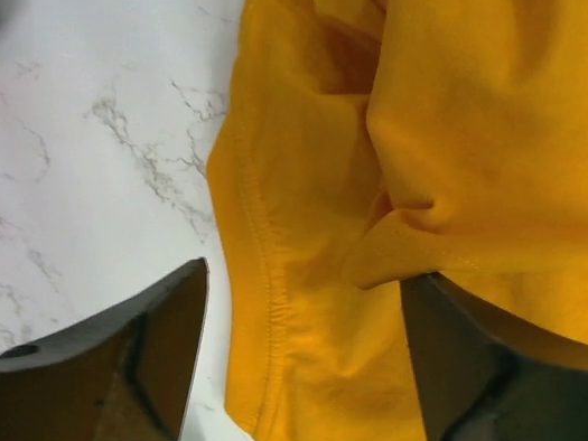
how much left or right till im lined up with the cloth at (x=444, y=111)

0.042 m to the right

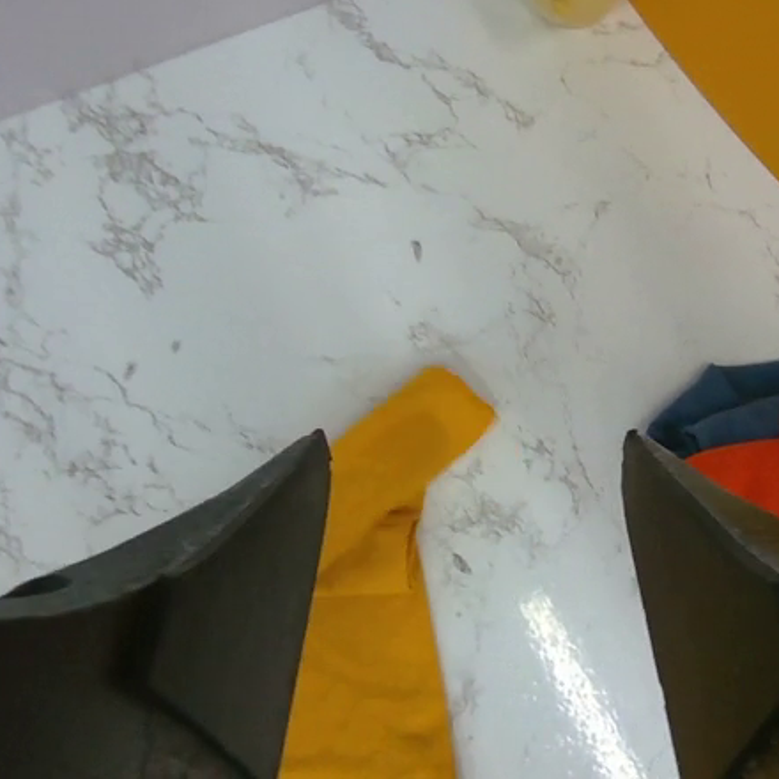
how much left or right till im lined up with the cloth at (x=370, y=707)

0.053 m to the left

